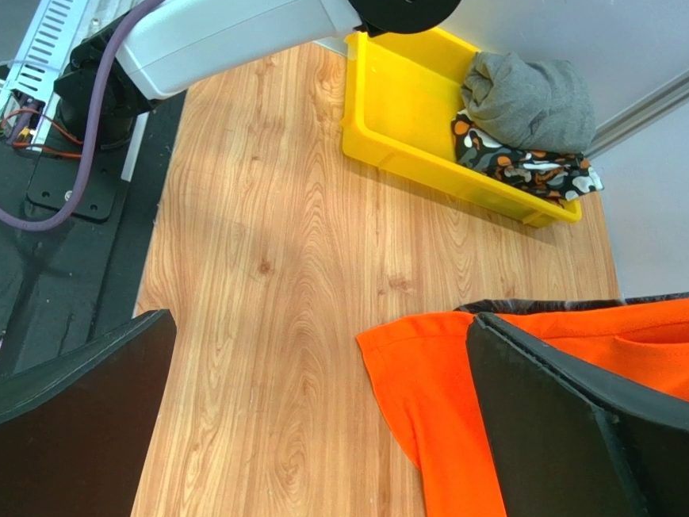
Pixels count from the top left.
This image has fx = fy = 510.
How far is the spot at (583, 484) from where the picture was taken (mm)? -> 85 mm
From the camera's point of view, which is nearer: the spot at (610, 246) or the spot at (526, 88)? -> the spot at (526, 88)
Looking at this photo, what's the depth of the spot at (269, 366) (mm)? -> 490 mm
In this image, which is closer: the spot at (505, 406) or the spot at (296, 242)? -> the spot at (505, 406)
